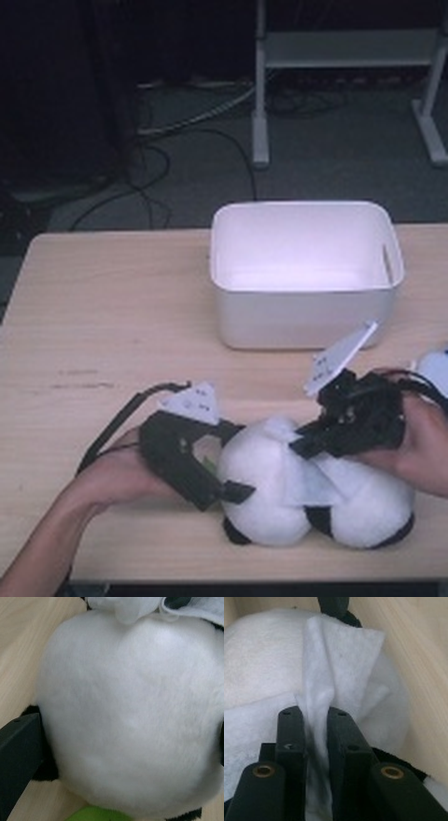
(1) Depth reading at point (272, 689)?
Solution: ~9.9 centimetres
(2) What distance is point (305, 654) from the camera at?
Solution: ~10.6 centimetres
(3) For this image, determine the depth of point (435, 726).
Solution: ~22.1 centimetres
